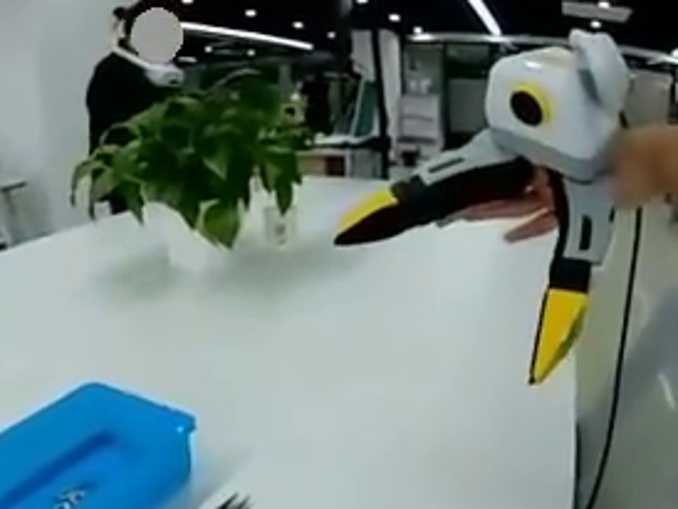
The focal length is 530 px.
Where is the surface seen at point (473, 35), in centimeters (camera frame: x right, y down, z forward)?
(161.0, -244.2, 539.6)

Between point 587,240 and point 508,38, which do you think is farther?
point 508,38

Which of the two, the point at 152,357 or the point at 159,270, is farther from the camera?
the point at 159,270

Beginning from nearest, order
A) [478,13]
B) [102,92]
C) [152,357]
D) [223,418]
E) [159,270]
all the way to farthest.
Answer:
[223,418], [152,357], [159,270], [102,92], [478,13]

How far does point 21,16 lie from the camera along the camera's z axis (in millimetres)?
2677

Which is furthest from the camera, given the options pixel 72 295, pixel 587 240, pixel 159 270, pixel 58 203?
pixel 58 203

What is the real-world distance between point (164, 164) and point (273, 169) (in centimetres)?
17.0

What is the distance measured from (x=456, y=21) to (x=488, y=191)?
227.14 inches

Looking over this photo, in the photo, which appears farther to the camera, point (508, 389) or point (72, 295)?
point (72, 295)

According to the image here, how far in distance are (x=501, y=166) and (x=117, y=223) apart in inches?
48.53

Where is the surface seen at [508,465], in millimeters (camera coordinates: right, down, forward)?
(149, 168, 396)

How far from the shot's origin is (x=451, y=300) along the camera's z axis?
771 millimetres

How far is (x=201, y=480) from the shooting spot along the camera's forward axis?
368 millimetres

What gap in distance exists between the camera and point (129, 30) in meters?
1.720

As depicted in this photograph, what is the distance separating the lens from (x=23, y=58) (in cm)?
272.9

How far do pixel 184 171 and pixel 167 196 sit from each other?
0.047 m

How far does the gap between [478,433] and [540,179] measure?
23.8cm

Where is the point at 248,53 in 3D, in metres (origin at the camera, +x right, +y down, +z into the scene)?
(-0.882, -2.214, 5.352)

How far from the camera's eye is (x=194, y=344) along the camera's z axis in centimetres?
60.2

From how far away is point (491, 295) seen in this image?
79.9 centimetres

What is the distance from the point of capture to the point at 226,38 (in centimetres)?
514.6

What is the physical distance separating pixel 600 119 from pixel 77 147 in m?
3.385

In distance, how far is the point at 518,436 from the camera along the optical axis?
438mm
